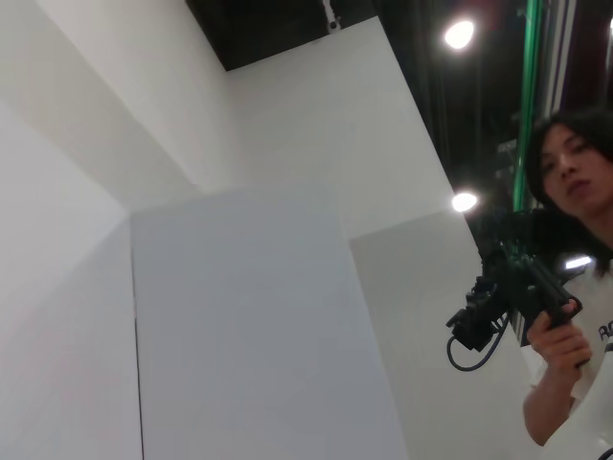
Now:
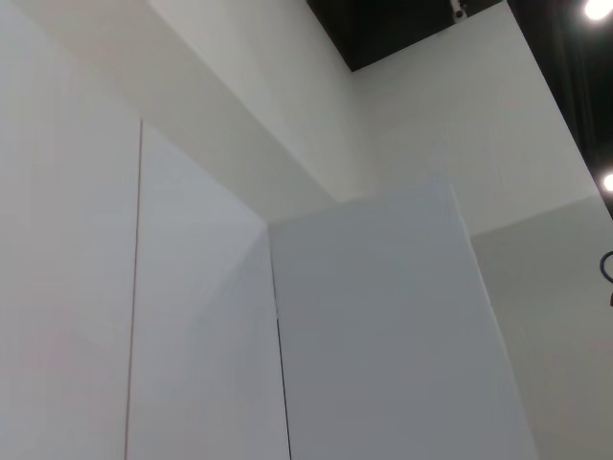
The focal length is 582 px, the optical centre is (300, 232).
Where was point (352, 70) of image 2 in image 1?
[227, 69]
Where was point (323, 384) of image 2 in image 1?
[185, 389]
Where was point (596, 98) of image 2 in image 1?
[452, 122]
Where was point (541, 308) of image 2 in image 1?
[404, 313]
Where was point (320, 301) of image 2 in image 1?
[185, 298]
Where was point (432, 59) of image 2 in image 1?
[307, 67]
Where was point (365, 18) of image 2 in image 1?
[242, 18]
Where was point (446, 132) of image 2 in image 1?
[319, 139]
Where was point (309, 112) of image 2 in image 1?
[181, 103]
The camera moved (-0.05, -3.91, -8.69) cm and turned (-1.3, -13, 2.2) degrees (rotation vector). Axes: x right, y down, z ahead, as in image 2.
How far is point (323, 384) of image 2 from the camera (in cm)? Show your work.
Same point in image 1: (185, 389)
Lens distortion: small
Corrected for the turn = (185, 389) rotated by (1.3, 13, -2.2) degrees = (324, 374)
Parallax in y = 374 - 384 = -10 px
Pixels from centre = 374 - 232 = 142 px
Depth = (focal length × move down - pixels from centre × move ahead) / parallax = (582 × (-3.91) - 142 × (-8.69)) / (-10) = (-2275.62 - (-1233.98)) / (-10) = -1041.64 / (-10) = 104.2 cm
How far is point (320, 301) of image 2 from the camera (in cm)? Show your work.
Same point in image 1: (185, 298)
Lens distortion: small
Corrected for the turn = (185, 298) rotated by (1.3, 13, -2.2) degrees = (321, 285)
Parallax in y = 285 - 301 = -16 px
Pixels from centre = 285 - 232 = 53 px
Depth = (focal length × move down - pixels from centre × move ahead) / parallax = (582 × (-3.91) - 53 × (-8.69)) / (-16) = (-2275.62 - (-460.57)) / (-16) = -1815.05 / (-16) = 113.4 cm
